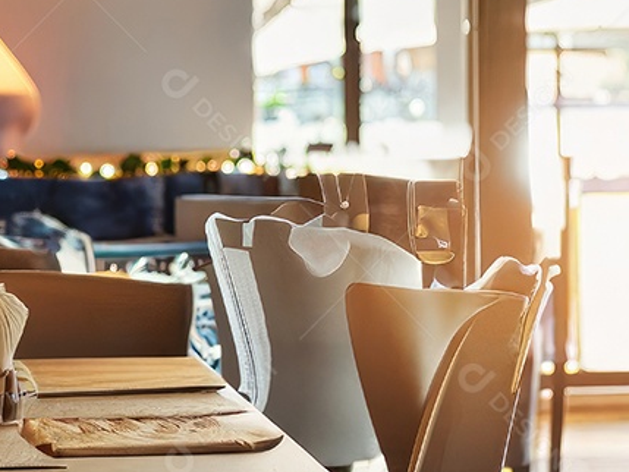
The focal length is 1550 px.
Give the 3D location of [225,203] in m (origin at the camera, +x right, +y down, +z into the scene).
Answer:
(-0.18, -0.07, 3.21)

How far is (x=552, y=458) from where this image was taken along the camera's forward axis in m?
4.07

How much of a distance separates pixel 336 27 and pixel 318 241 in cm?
446

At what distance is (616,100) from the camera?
23.5ft

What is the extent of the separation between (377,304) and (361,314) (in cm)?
4

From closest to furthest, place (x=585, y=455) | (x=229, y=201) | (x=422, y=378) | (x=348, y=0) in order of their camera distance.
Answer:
1. (x=422, y=378)
2. (x=229, y=201)
3. (x=585, y=455)
4. (x=348, y=0)

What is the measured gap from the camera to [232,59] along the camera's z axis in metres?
8.79

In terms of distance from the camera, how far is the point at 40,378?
231 centimetres

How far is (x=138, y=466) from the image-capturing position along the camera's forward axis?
156cm

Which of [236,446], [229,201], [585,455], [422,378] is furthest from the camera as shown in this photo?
[585,455]

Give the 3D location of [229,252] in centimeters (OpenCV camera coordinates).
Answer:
(-17, 3, 318)

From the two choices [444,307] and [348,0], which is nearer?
[444,307]

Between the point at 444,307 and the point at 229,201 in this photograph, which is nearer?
the point at 444,307

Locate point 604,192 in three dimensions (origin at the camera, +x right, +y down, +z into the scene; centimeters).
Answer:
(132, -20, 701)

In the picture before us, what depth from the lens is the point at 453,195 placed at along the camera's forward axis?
3.16m

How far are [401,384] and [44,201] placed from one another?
552cm

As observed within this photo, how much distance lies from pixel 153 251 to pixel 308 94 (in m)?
1.77

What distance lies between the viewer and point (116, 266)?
6.76m

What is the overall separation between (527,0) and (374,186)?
1.48 metres

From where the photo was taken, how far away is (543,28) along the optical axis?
7.18m

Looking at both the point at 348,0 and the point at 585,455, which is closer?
the point at 585,455

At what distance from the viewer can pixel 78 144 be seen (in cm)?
879

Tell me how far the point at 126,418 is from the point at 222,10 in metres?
7.08
